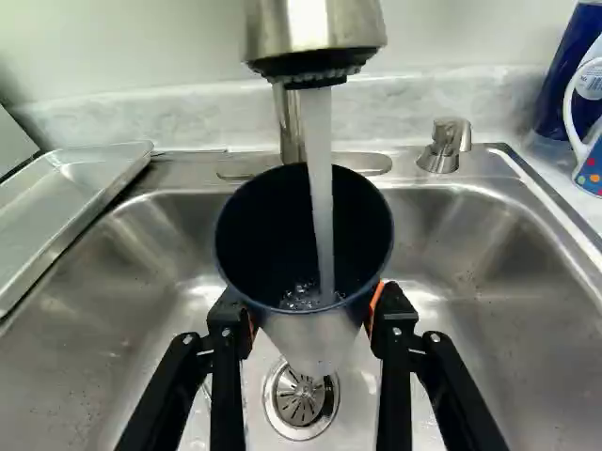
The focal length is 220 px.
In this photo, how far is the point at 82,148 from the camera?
0.40 metres

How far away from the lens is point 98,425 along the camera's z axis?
0.919ft

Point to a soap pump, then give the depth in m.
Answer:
(445,147), 0.288 m

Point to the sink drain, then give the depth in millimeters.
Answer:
(298, 399), 327 millimeters

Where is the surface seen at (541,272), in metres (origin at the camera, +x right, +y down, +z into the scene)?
(0.248, 0.040, 0.236)

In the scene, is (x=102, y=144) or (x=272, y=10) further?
(x=102, y=144)

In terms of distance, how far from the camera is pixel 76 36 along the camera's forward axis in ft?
1.04

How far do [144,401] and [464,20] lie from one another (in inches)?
19.13

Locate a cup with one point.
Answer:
(316,342)

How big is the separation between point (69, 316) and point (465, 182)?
1.711 feet

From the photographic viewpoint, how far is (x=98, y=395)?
0.28 m

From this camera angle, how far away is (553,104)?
0.903 ft

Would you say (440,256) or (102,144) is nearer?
(440,256)

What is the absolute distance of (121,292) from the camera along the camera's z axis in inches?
12.97

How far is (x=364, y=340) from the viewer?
14.36 inches

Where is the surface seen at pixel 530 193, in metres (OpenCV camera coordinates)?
(0.266, -0.050, 0.266)

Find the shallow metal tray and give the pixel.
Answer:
[79,202]

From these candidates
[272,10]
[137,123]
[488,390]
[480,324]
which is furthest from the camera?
[137,123]

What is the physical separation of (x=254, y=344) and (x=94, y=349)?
0.690ft

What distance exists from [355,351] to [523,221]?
28.4 cm

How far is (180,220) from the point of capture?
0.36 m

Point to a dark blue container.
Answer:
(570, 75)

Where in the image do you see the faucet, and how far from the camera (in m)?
[316,27], 0.061 m
